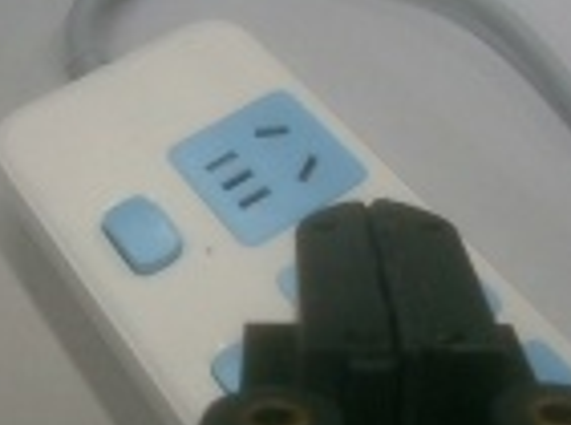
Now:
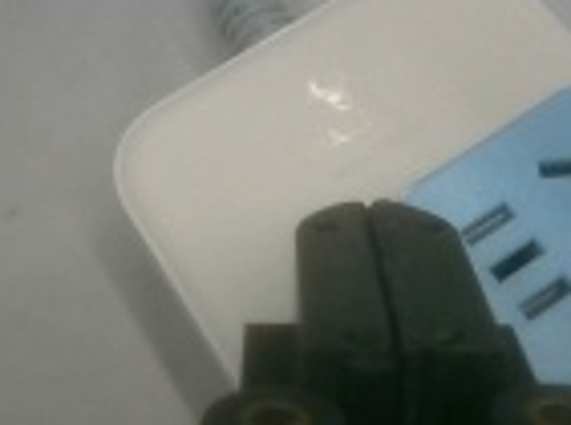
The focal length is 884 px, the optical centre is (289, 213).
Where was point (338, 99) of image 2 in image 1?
[137, 101]
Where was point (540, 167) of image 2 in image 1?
[255, 132]
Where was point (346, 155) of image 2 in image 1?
[139, 130]
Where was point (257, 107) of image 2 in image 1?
[86, 107]
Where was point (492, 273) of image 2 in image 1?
[223, 186]
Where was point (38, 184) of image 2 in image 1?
out of view
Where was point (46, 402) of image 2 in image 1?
out of view
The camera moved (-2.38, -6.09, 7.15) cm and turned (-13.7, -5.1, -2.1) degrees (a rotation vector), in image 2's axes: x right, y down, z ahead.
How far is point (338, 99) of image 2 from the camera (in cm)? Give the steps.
Match in image 1: (137, 101)
Lens distortion: small
Corrected for the turn = (137, 101) rotated by (13.7, 5.1, 2.1) degrees = (219, -127)
Shift in y = -127 - 99 = -226 px
Pixels from centre = -127 - 213 = -340 px
Depth = (focal length * move down - pixels from centre * move ahead) / shift = (884 * (-6.09) - (-340) * 7.15) / (-226) = (-5383.56 - (-2431)) / (-226) = -2952.56 / (-226) = 13.1 cm
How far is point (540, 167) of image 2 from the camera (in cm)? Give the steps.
Match in image 1: (255, 132)
Lens distortion: small
Corrected for the turn = (255, 132) rotated by (13.7, 5.1, 2.1) degrees = (342, -90)
Shift in y = -90 - 167 = -257 px
Pixels from centre = -90 - 213 = -303 px
Depth = (focal length * move down - pixels from centre * move ahead) / shift = (884 * (-6.09) - (-303) * 7.15) / (-257) = (-5383.56 - (-2166.45)) / (-257) = -3217.11 / (-257) = 12.5 cm
